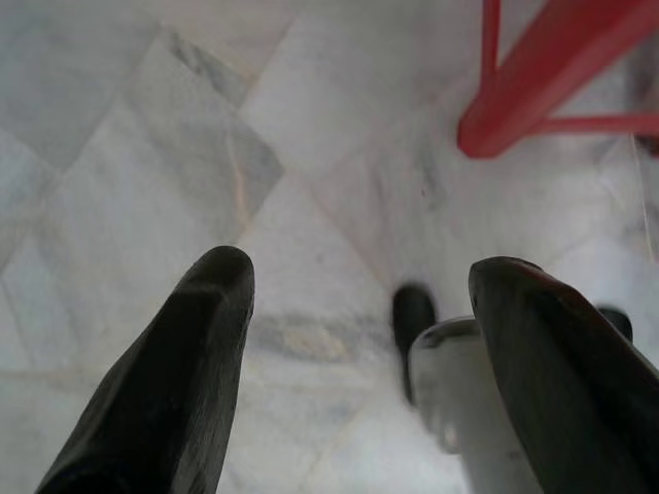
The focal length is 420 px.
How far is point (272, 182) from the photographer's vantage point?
68.4cm

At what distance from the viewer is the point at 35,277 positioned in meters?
0.739

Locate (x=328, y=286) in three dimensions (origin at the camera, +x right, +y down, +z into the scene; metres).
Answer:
(-0.006, 0.067, 0.671)

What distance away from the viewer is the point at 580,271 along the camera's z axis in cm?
63.3

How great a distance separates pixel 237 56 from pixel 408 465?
721mm

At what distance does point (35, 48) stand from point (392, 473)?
1.004m

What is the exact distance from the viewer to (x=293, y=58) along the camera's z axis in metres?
0.684

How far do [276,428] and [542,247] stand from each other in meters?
0.510

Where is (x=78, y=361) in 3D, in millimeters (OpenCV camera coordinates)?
(-449, 206, 729)

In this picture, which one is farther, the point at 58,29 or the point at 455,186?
the point at 58,29

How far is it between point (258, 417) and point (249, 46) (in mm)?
615

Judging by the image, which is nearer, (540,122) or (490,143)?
(540,122)

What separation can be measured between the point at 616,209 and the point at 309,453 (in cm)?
61.1

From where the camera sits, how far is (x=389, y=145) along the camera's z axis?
26.10 inches

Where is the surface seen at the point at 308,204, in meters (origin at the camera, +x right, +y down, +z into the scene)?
(-0.040, -0.066, 0.677)

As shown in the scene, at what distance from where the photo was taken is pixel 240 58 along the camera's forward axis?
2.282 feet

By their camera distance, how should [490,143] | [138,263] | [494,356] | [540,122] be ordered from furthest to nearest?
[138,263], [490,143], [540,122], [494,356]

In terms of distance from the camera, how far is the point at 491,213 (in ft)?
2.119

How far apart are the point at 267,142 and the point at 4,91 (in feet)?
1.782

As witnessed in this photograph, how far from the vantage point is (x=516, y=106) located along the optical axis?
1.586ft

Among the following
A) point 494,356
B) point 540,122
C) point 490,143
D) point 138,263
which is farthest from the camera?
point 138,263

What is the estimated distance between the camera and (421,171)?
0.657 m

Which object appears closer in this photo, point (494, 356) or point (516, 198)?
point (494, 356)
